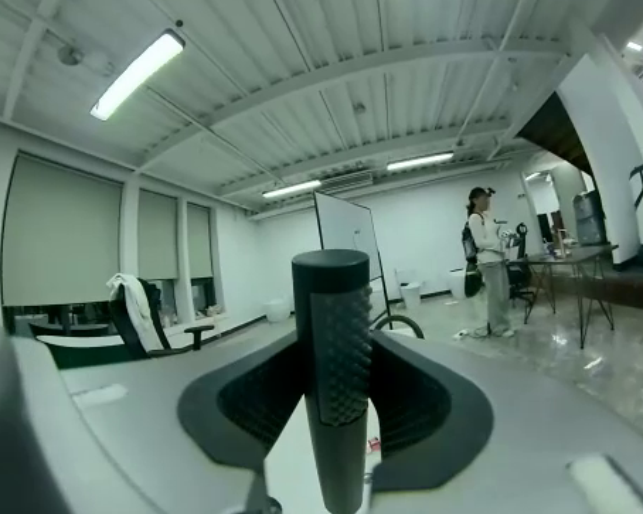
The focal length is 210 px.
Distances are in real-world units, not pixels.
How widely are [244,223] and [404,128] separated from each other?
3.99 meters

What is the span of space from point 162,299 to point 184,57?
3367 millimetres

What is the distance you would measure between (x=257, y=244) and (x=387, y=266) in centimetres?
319.0

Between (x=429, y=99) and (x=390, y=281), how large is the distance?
3.52 meters

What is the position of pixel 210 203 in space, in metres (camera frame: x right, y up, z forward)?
(-2.291, 1.048, 4.096)

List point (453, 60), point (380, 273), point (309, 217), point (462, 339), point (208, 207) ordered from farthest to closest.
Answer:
point (309, 217) → point (208, 207) → point (380, 273) → point (462, 339) → point (453, 60)

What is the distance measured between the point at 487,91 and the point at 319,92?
2260mm

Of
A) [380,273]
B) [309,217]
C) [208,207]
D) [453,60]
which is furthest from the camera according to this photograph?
[309,217]

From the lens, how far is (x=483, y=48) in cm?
110.6

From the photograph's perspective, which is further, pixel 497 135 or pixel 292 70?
pixel 497 135

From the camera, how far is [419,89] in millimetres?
1942

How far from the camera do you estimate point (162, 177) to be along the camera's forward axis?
286.5 cm

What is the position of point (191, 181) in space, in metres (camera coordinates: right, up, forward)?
(-2.366, 1.287, 3.462)

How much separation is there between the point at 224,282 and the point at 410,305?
3633 millimetres

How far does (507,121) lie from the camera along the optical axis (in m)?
2.35

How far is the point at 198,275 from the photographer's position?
12.633 feet

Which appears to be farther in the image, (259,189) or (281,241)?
(281,241)

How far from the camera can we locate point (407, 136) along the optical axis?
2937 mm

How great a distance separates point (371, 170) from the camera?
3842 millimetres

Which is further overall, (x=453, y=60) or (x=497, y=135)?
(x=497, y=135)

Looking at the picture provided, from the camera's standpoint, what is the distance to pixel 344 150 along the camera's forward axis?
10.694ft

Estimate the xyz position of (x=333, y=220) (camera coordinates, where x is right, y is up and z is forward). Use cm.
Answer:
(10.7, 33.3, 192.2)

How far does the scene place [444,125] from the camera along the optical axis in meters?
2.67
